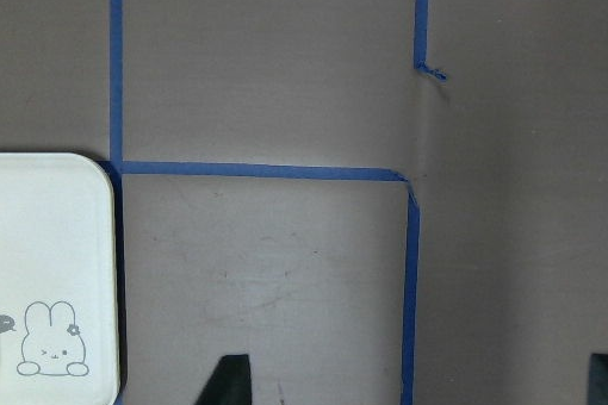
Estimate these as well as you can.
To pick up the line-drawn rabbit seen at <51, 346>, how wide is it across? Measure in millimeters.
47 mm.
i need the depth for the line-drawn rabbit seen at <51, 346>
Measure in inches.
18 in.
